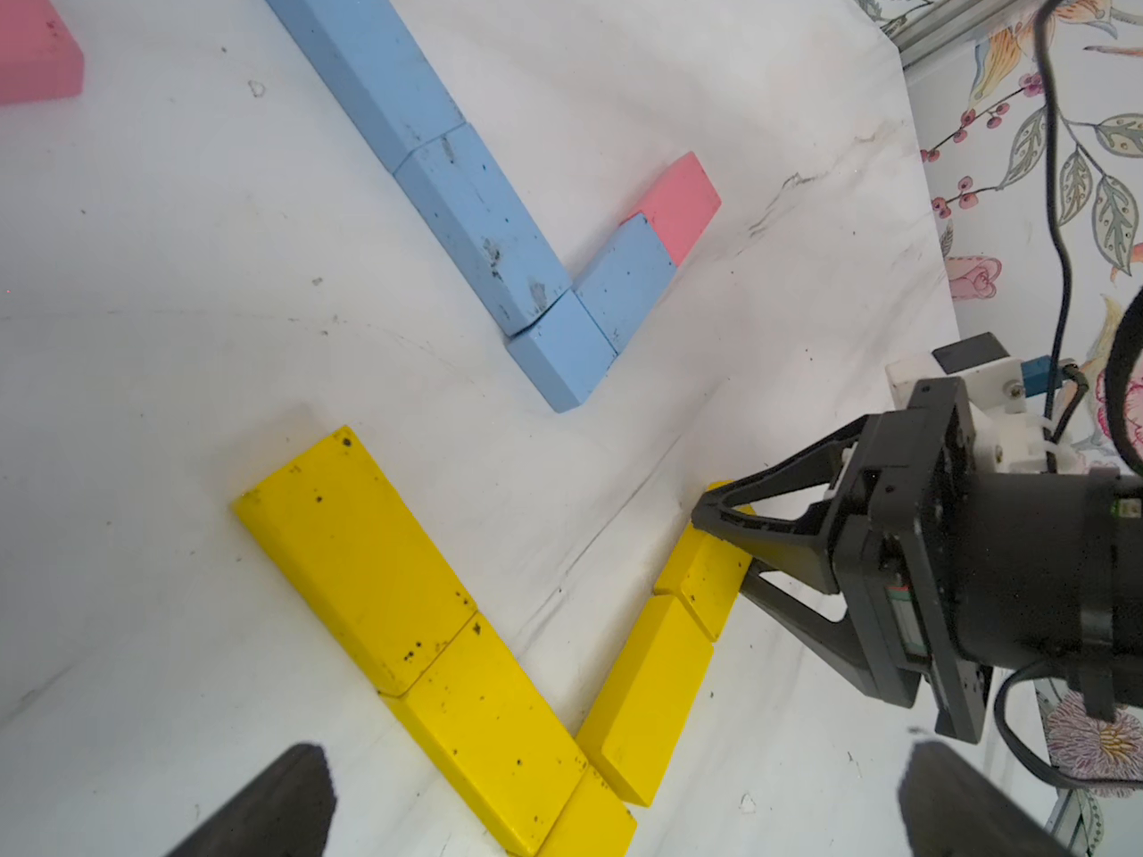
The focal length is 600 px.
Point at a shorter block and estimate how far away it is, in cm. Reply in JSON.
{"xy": [482, 723], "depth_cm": 16.4}
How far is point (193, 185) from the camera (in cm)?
15.3
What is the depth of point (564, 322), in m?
0.212
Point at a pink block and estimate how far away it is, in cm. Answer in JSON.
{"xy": [678, 205], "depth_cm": 27.4}
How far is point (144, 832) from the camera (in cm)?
12.5
